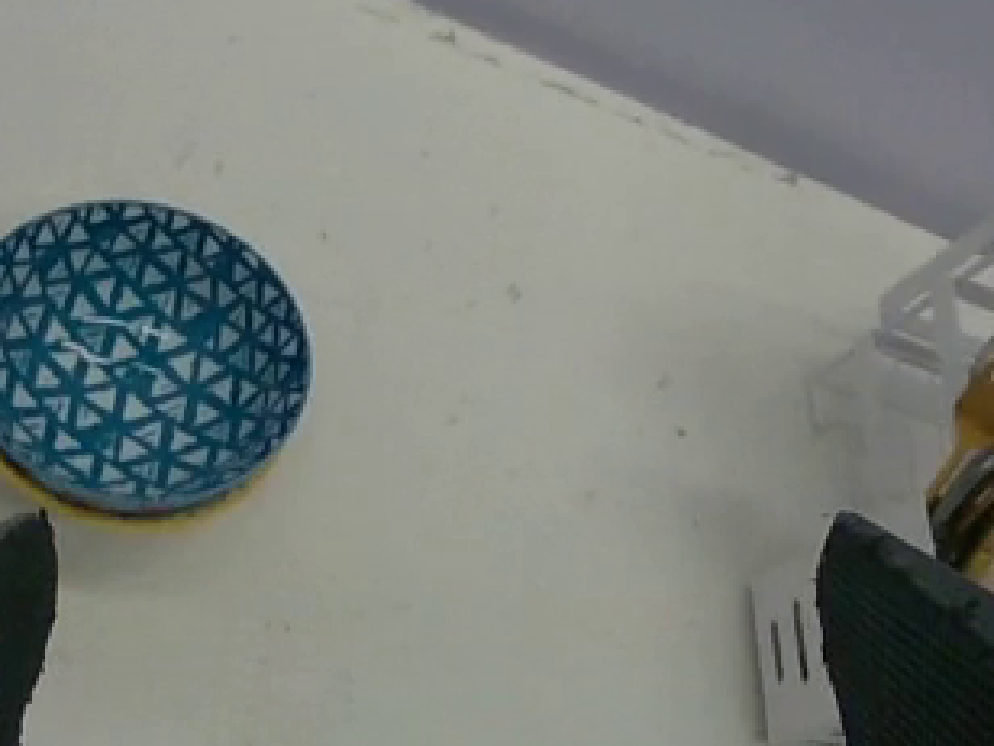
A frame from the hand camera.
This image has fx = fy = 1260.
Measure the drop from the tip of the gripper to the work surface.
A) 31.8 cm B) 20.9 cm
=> A)
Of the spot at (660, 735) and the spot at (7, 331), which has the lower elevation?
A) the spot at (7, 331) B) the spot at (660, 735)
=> B)
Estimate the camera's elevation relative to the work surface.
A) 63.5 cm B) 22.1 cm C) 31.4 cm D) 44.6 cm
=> D)
